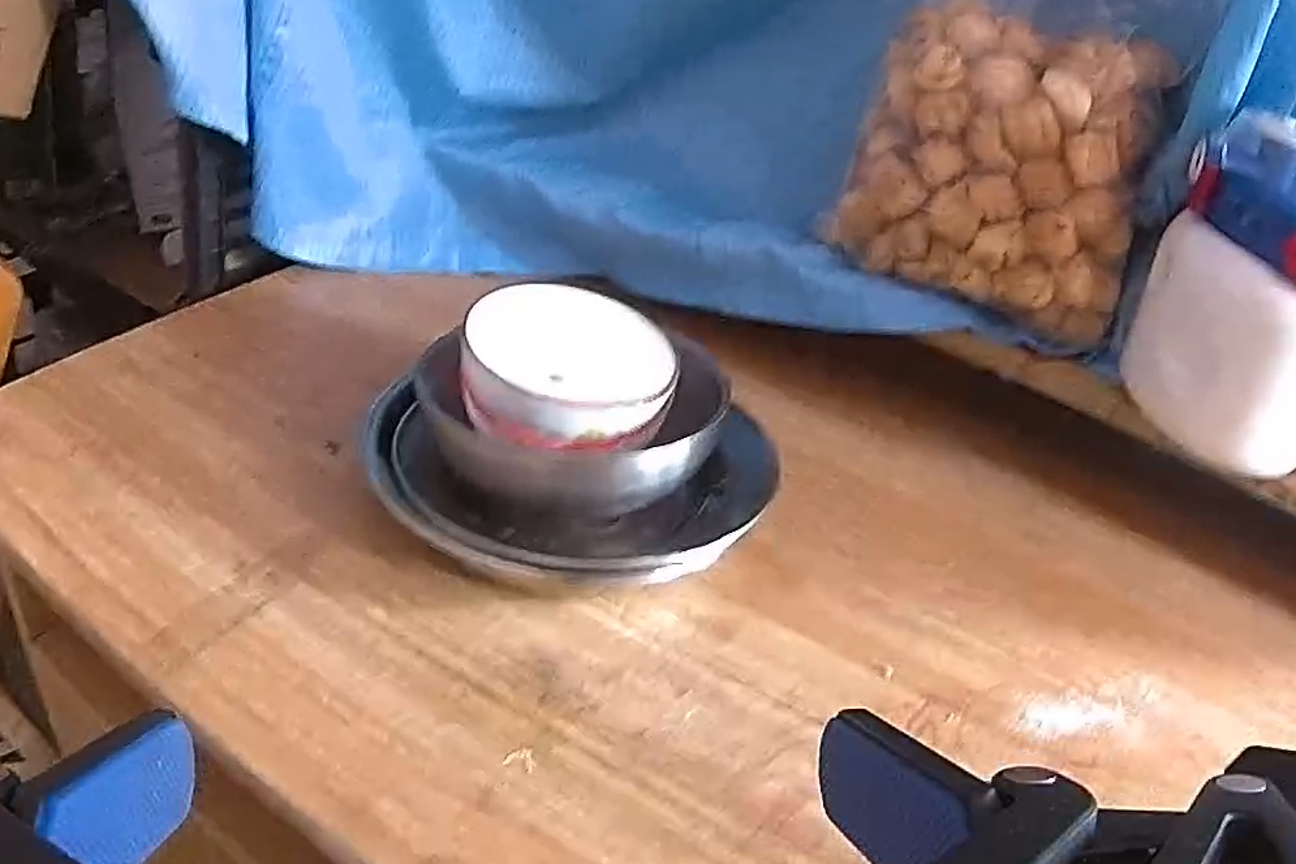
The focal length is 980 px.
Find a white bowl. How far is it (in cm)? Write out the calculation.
Pixel: (556, 365)
Endpoints: (460, 365), (677, 365)
Size in the image = 677 - 460 = 217 px
Actual size ≈ 8.9 cm
Depth = focal length × actual size / size in the image = 980 × 8.9 / 217 = 40.2 cm
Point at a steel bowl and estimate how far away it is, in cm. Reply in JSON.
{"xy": [585, 482], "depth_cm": 35.7}
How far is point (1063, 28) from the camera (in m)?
0.39
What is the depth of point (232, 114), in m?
0.50
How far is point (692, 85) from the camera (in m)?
0.57
